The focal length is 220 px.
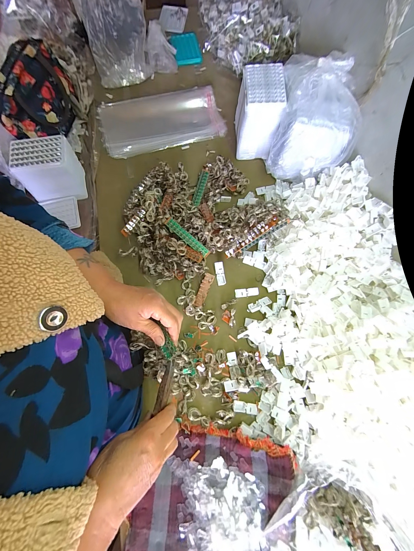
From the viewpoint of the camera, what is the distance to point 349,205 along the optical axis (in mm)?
515

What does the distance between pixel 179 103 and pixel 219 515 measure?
0.968 metres

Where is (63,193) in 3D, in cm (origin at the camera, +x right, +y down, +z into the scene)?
(-39.1, -22.2, 59.2)

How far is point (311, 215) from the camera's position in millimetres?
532

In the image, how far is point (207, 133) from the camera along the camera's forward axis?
0.626 m

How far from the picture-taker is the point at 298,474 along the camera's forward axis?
39.1 centimetres

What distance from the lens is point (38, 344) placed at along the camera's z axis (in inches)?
7.90

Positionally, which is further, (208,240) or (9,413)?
(208,240)

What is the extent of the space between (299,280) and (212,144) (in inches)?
17.95

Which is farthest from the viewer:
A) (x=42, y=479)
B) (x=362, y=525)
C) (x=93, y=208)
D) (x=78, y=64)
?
(x=78, y=64)

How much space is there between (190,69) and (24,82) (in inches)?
18.48

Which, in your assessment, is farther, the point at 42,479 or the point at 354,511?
the point at 354,511

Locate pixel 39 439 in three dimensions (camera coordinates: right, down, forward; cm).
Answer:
(-13.9, 13.5, 18.0)

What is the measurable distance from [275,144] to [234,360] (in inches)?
20.06

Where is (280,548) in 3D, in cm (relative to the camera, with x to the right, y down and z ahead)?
(12.6, 47.1, 37.4)

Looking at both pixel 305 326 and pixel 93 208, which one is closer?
pixel 305 326

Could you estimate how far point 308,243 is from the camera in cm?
51.4

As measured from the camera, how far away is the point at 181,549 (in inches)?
14.83

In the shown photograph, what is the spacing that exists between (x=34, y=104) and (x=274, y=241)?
2.319 ft

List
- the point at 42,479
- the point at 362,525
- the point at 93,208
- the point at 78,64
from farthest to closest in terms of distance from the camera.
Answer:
1. the point at 78,64
2. the point at 93,208
3. the point at 362,525
4. the point at 42,479

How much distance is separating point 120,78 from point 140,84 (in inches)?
2.40

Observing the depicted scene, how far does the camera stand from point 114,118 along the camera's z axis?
62.6cm

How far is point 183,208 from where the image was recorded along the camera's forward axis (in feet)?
1.810
